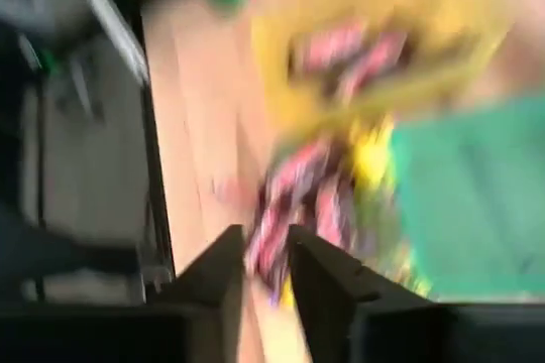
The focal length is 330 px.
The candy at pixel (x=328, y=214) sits 18.0 cm from the gripper's fingertips.
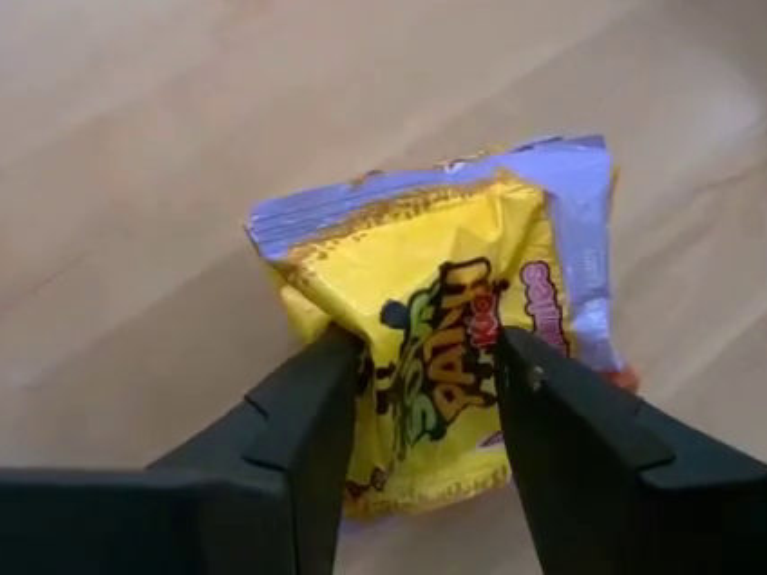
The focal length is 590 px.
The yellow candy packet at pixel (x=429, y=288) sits 2.0 cm from the gripper's fingertips.
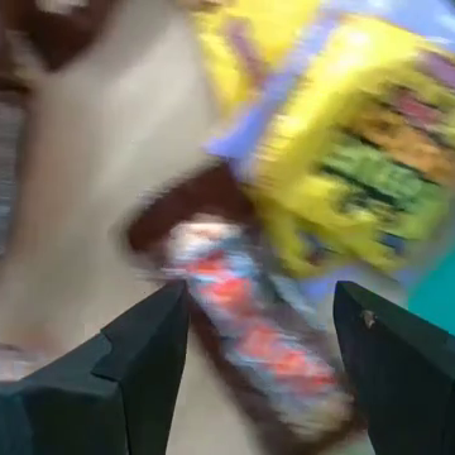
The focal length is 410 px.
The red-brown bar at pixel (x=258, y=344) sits 1.4 cm from the gripper's fingertips.
